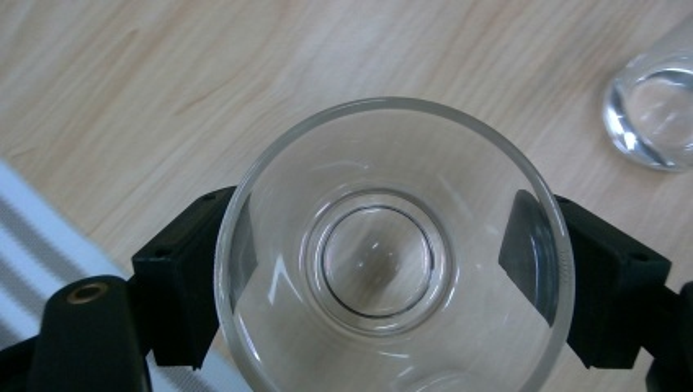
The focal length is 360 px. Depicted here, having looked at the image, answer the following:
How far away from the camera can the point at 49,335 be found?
5.5 cm

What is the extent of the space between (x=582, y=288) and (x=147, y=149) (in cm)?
21.3

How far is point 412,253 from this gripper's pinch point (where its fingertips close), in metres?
0.058

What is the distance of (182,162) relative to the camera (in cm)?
20.0

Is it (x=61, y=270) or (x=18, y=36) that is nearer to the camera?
(x=61, y=270)

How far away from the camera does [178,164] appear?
20.0 cm

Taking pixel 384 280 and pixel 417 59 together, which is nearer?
pixel 384 280

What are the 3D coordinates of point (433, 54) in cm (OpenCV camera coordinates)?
(5.1, -8.1, 20.2)

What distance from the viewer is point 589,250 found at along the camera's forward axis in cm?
7.3

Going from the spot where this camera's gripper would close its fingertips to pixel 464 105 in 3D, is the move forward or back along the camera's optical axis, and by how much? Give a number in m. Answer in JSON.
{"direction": "forward", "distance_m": 0.084}

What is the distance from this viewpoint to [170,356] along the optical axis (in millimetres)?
72

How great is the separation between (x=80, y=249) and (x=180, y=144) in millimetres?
79

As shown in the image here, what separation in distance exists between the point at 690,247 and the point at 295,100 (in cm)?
22.0

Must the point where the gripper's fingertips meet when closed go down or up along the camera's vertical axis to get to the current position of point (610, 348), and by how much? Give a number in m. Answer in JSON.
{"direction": "down", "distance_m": 0.024}

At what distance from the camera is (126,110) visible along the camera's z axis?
0.679 ft

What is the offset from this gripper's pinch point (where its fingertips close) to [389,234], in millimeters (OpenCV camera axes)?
(10, 11, 52)

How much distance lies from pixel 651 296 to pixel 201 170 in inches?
7.63

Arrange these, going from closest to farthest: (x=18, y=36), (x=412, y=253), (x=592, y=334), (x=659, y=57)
(x=592, y=334) < (x=412, y=253) < (x=659, y=57) < (x=18, y=36)

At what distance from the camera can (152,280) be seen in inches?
2.63

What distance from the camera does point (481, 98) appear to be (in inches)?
7.74

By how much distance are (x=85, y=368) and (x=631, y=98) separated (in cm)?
24.9

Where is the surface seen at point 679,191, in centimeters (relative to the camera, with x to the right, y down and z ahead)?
(17.3, -0.2, 18.2)

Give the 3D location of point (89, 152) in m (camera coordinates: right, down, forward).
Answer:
(-0.149, -0.025, 0.204)

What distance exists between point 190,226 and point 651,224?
0.714 feet

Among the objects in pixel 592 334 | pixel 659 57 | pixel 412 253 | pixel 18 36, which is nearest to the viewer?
pixel 592 334

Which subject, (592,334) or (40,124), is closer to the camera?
(592,334)

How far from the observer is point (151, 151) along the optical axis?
202 millimetres
